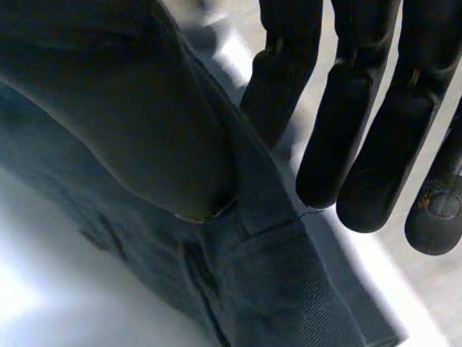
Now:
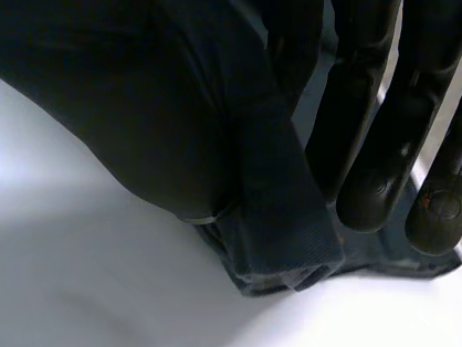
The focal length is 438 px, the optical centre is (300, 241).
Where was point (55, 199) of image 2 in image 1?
out of view
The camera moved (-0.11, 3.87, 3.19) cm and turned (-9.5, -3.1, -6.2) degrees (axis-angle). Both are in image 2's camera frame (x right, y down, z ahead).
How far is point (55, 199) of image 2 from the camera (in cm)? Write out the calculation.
Match in image 1: out of view, so can't triangulate
Estimated depth ≈ 16.9 cm
